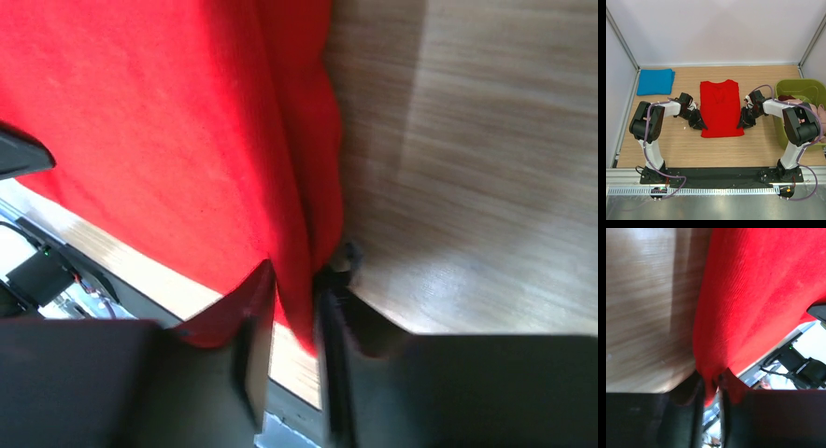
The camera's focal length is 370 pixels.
**Question:** Which is closer: the surface at 120,164, the doubled red hem @ 159,122?
**Answer:** The doubled red hem @ 159,122.

**Question:** How far into the scene is the surface at 113,194, counting from the camera?
**Answer:** 21.3 cm.

**Question:** Camera-to-surface at 286,102 range?
**Answer:** 9.1 cm.

**Question:** depth check: the surface at 410,316 vs the surface at 571,225, which is farther
**Answer:** The surface at 410,316.

**Question:** Measure the straight-line distance from the surface at 358,116 to the surface at 571,225.
**Answer:** 5.5 cm.

